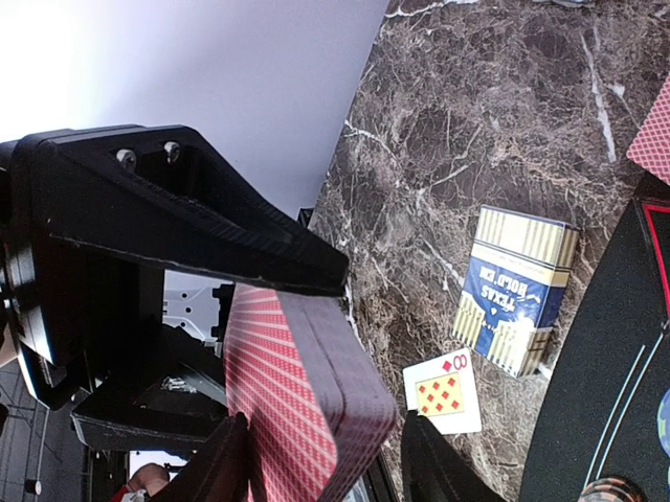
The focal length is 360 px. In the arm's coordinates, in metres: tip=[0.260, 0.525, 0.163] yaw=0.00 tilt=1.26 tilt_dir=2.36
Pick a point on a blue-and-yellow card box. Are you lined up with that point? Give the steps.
Blue-and-yellow card box: pixel (521, 255)
Going straight down, the gripper lands at: (326, 433)
Offset right in the image: about -0.020 m, ignoring height (the point only appears right of the landing spot because of the viewpoint)
Offset up in the image: about 0.072 m
Image right, in the arm's axes = (cos(yaw), sin(yaw)) = (cos(0.00), sin(0.00)) = (1.000, 0.000)
Image up, in the arm's axes = (-sin(yaw), cos(yaw)) = (0.000, 1.000)
Move = offset right * image right + offset up * image up = -0.020 * (1.000, 0.000) + 0.072 * (0.000, 1.000) = (-0.020, 0.072) m
New position = tip + move = (0.260, 0.525) + (-0.020, 0.072) = (0.240, 0.597) m
Length of the move = sqrt((-0.020)^2 + 0.072^2) = 0.075 m
Lined up (within 0.02 m)? 0.075 >= 0.02, so no
